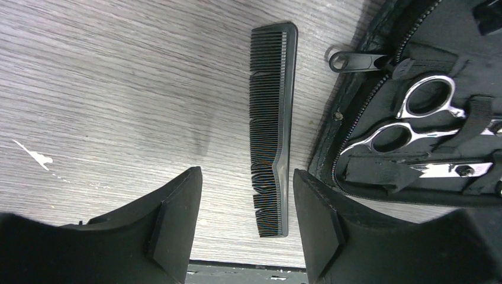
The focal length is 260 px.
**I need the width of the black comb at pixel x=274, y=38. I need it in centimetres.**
2.3 centimetres

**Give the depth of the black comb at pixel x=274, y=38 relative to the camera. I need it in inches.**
4.5 inches.

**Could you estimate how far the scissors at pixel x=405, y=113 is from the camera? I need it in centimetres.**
The camera is 13.5 centimetres from the scissors at pixel x=405, y=113.

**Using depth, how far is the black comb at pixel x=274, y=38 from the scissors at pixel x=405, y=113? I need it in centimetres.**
That's roughly 8.1 centimetres.

